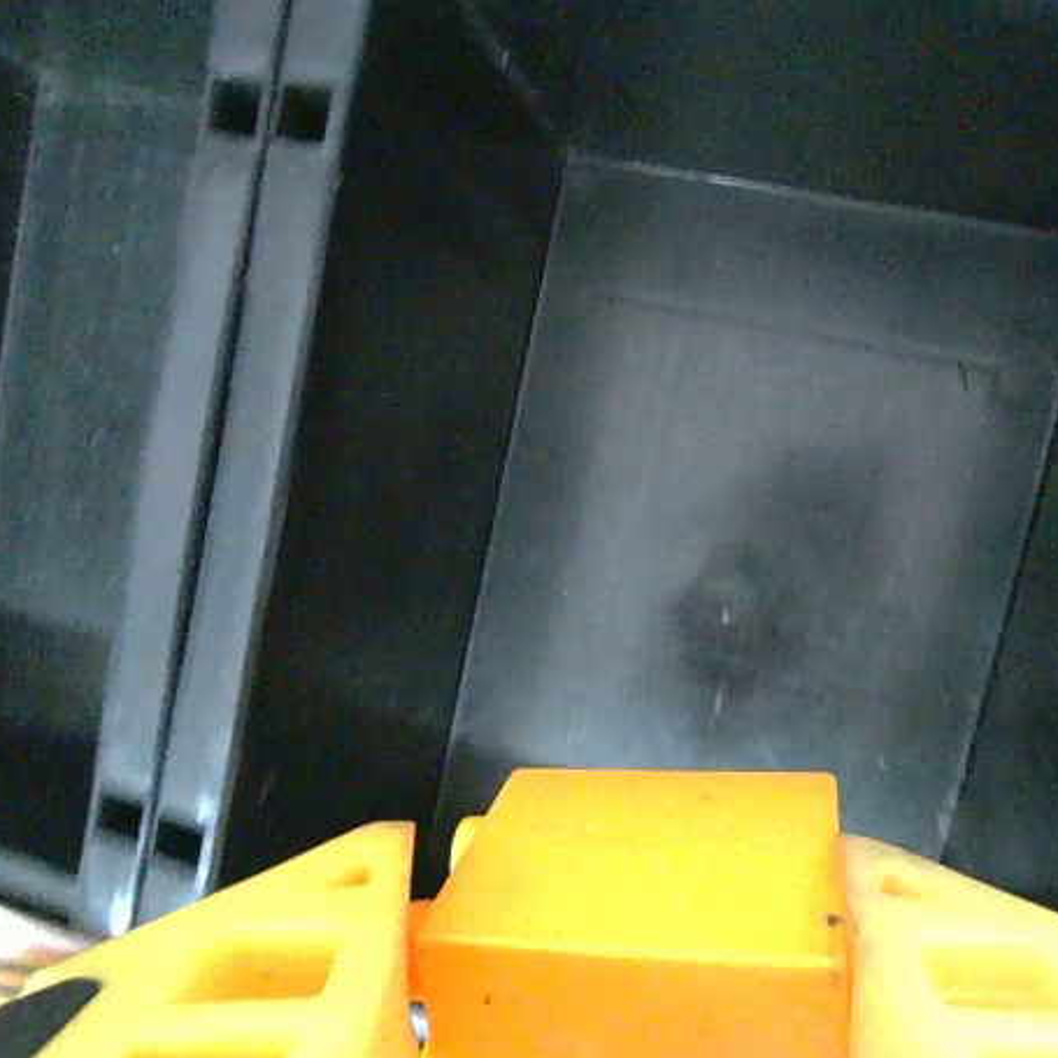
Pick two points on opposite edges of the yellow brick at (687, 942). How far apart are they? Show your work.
Real size ≈ 3.4 cm
Edge pixels: (417, 942), (849, 942)
Size in pixels = 849 − 417 = 432 px
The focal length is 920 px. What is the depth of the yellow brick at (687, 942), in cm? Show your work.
Depth = focal length × real size ÷ size in pixels = 920 × 3.4 ÷ 432 = 7.2 cm
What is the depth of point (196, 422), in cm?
11.0
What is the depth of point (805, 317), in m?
0.167
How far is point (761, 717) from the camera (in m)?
0.174
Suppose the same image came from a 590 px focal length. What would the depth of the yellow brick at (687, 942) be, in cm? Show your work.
Depth = focal length × real size ÷ size in pixels = 590 × 3.4 ÷ 432 = 4.6 cm
